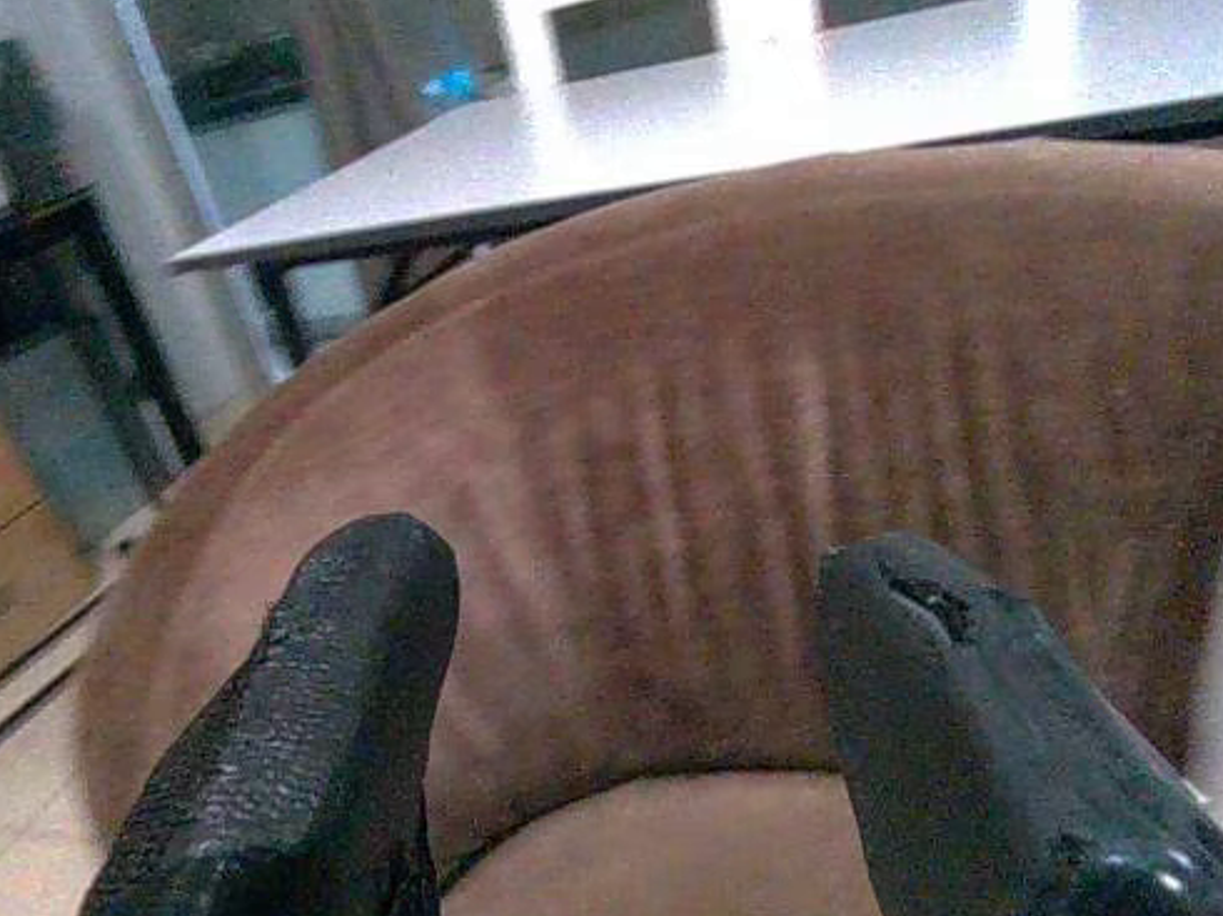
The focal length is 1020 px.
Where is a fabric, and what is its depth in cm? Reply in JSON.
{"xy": [984, 348], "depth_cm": 55.5}
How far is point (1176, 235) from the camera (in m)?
0.512
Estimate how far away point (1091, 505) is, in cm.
53.0
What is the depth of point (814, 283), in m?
0.599
